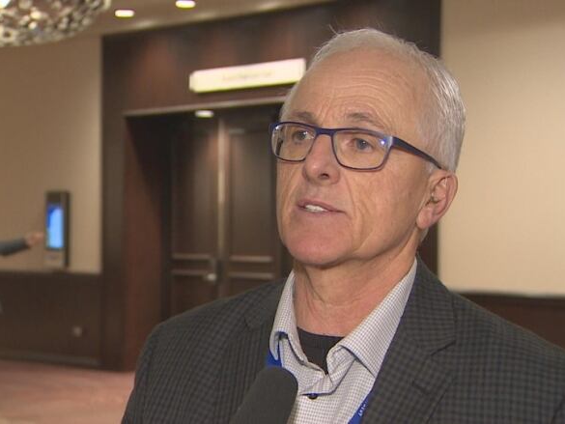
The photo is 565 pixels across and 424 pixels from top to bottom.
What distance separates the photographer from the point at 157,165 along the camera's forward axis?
9.87 m

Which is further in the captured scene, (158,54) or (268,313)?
(158,54)

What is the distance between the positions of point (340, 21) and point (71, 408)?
13.6ft

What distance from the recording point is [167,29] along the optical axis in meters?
9.33

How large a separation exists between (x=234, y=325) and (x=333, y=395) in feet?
0.87

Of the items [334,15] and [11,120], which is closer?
[334,15]

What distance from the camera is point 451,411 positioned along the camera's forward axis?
56.6 inches

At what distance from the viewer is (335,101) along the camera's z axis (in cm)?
161

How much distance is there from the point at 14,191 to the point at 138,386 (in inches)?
370

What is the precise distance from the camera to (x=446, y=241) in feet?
24.8

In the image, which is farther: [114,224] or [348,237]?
[114,224]

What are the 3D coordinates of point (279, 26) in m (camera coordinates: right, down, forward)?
(-0.03, -1.77, 8.48)

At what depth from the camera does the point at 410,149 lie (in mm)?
1594

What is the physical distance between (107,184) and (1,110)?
197 centimetres

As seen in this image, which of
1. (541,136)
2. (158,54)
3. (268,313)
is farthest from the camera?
(158,54)

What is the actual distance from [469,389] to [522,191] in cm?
594

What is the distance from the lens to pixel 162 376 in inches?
65.4

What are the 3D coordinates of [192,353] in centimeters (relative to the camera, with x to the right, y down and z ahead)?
(-17, 27, 168)

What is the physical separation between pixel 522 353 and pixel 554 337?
19.2ft

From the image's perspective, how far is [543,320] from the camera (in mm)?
7060

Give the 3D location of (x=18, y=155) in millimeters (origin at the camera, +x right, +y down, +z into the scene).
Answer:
(-3142, -679, 10552)

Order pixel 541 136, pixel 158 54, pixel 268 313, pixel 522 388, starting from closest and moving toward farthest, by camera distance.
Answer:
pixel 522 388
pixel 268 313
pixel 541 136
pixel 158 54

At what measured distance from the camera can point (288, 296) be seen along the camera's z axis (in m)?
1.72
